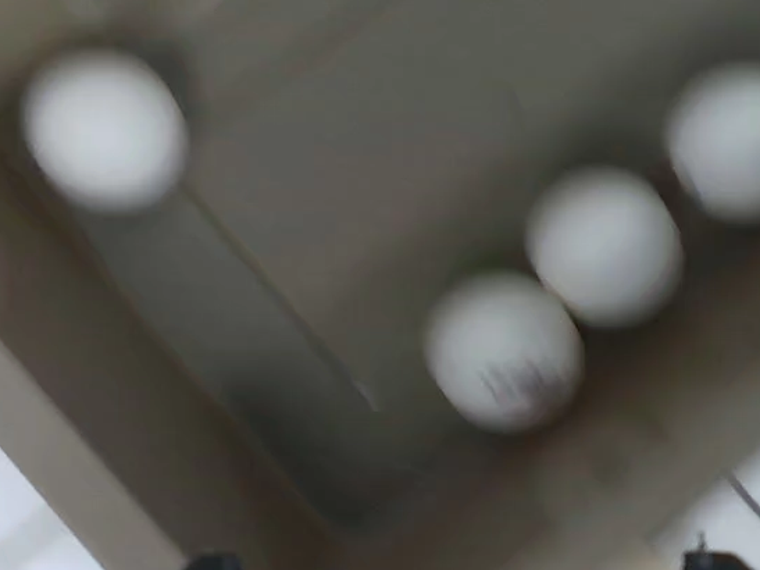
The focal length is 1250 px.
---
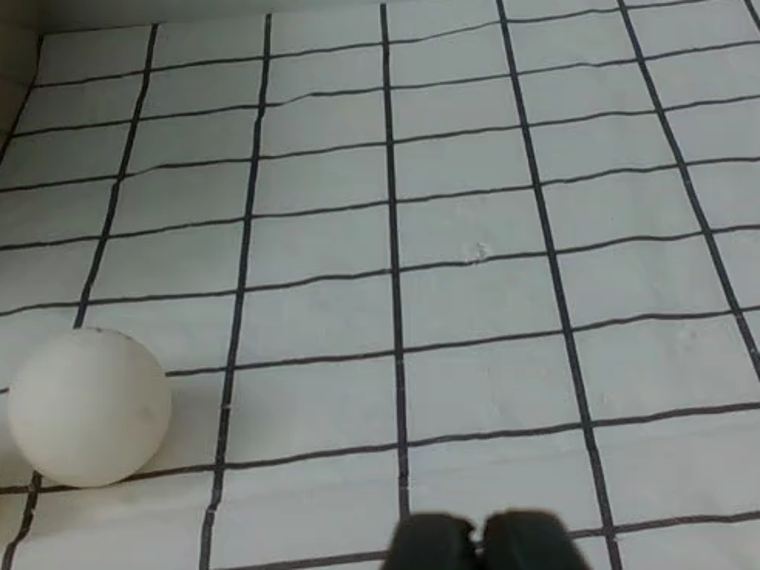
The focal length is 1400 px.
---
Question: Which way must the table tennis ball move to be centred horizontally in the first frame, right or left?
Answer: left

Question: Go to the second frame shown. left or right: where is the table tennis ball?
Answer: left

